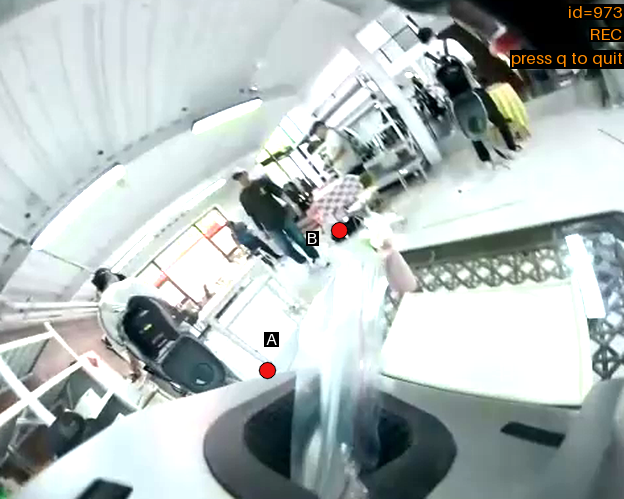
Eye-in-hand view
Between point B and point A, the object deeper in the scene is point B.
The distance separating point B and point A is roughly 2.20m.
